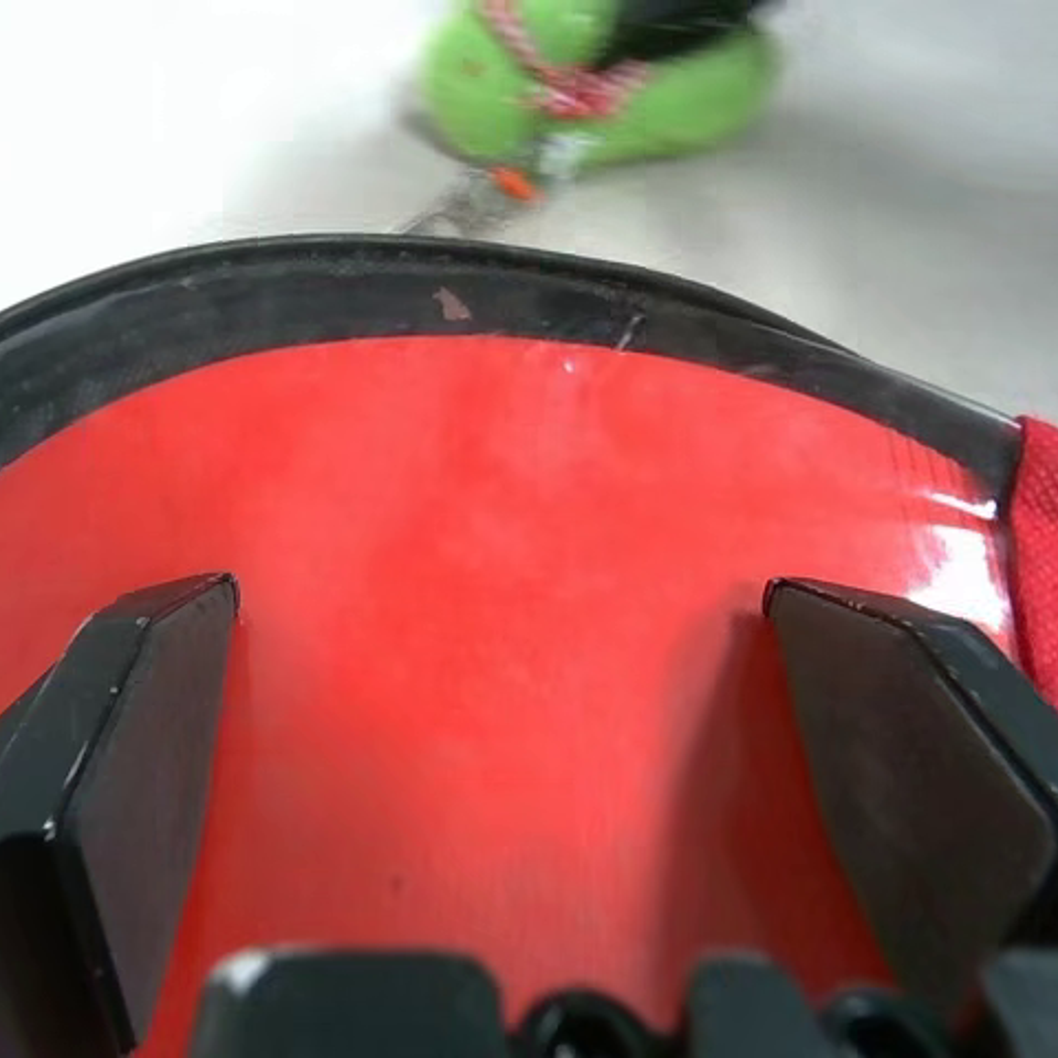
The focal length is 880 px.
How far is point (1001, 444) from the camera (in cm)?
11.6
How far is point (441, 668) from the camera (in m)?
0.105
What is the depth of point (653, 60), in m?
0.176
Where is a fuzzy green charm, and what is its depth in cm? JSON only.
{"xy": [695, 98], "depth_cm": 18.0}
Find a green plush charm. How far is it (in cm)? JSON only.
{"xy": [638, 78], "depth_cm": 17.7}
